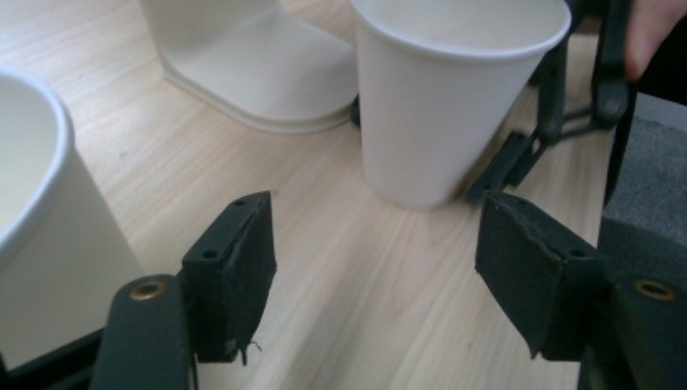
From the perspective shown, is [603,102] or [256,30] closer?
[603,102]

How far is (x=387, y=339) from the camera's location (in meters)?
0.143

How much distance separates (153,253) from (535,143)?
0.186 metres

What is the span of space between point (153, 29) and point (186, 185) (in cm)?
10.3

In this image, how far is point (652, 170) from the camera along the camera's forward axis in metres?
0.937

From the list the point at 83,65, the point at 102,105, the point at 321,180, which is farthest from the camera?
the point at 83,65

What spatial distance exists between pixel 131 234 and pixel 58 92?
0.126 meters

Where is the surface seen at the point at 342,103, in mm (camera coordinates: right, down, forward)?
(-1, -56, 220)

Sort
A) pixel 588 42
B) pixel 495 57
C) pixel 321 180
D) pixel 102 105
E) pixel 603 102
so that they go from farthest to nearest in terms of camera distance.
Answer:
pixel 588 42 > pixel 102 105 > pixel 321 180 > pixel 603 102 > pixel 495 57

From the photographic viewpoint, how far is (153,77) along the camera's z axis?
23.6 cm

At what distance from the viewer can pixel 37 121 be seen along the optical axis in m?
0.091

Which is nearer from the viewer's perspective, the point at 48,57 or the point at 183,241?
the point at 183,241

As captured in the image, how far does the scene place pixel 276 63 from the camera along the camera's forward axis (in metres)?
0.239

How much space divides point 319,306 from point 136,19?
27.2 cm

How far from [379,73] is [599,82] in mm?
98

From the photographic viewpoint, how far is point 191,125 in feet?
0.694

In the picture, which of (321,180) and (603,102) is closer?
(603,102)

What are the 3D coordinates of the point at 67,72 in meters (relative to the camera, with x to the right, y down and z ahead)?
(-0.180, -0.080, 0.231)

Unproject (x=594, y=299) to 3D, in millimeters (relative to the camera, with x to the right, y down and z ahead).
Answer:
(46, 19, 66)

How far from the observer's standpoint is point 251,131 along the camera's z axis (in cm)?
21.2

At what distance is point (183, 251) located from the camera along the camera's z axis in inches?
6.33

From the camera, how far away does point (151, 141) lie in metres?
0.200

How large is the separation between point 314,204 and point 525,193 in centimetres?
11.3
